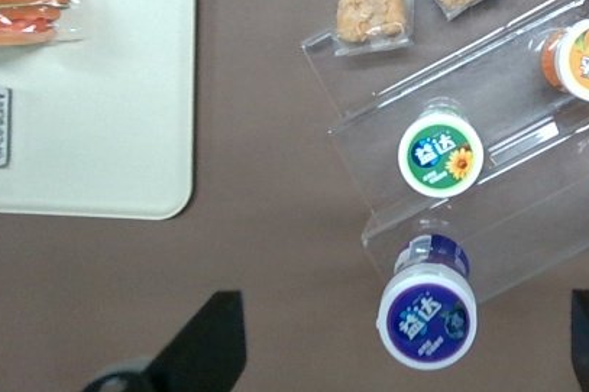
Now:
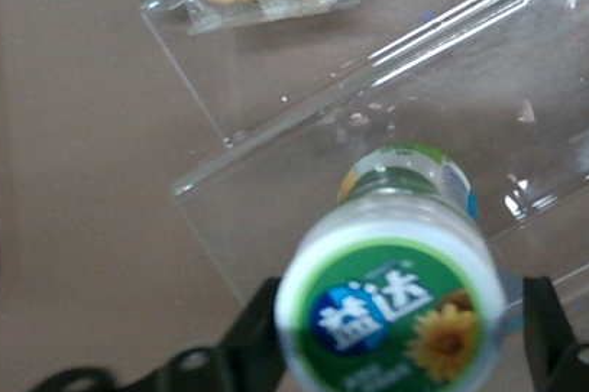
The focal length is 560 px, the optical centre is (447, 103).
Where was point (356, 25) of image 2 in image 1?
[414, 55]
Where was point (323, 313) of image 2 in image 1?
[416, 150]
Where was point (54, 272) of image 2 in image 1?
[230, 195]
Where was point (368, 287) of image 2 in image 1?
[433, 140]
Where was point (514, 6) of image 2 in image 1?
[496, 44]
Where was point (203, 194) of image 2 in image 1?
[320, 150]
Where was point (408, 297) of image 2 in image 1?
[447, 145]
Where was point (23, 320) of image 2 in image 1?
[210, 223]
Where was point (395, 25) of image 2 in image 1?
[433, 56]
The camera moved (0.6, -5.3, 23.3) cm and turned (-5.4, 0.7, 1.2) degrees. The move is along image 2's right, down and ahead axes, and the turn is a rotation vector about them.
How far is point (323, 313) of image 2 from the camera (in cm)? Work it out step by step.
Match in image 1: (416, 150)
Lens distortion: small
With the camera's turn undone = (416, 150) rotated by (5.4, -0.7, -1.2) degrees = (410, 98)
Parallax in y = 98 - 313 = -215 px
Pixels from centre = 98 - 103 = -5 px
Depth = (focal length * move down - pixels from centre * move ahead) / parallax = (560 * (-5.3) - (-5) * 23.3) / (-215) = (-2968 - (-116.5)) / (-215) = -2851.5 / (-215) = 13.3 cm
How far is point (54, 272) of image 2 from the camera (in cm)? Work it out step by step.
Match in image 1: (230, 195)
Lens distortion: too large to triangulate
Depth: about 31.1 cm
